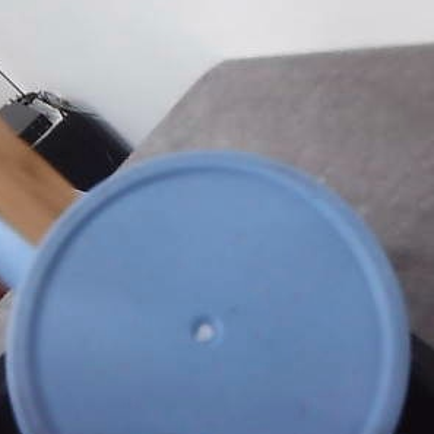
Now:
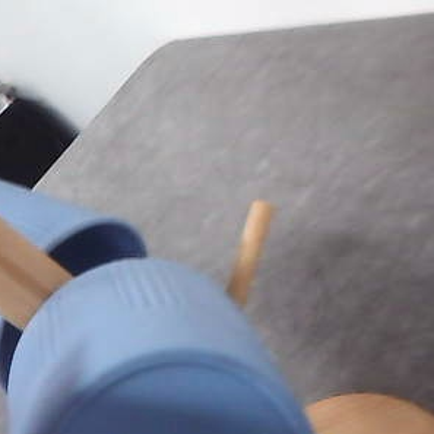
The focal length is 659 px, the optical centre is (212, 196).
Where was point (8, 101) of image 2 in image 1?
[62, 114]
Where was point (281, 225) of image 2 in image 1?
hidden
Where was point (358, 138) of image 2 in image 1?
[415, 158]
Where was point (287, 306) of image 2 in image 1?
hidden
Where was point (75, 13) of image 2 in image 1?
[132, 33]
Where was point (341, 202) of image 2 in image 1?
[399, 219]
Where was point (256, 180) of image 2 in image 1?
hidden
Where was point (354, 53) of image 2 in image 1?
[409, 76]
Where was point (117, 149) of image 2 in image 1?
hidden
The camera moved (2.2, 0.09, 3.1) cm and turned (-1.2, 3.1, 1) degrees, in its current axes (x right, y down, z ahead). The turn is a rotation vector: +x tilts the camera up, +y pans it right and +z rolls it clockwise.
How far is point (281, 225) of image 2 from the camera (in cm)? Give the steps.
Match in image 1: hidden, so can't triangulate
Depth ~ 53.9 cm
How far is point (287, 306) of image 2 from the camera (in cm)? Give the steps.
Match in image 1: hidden, so can't triangulate
Depth ~ 47.6 cm
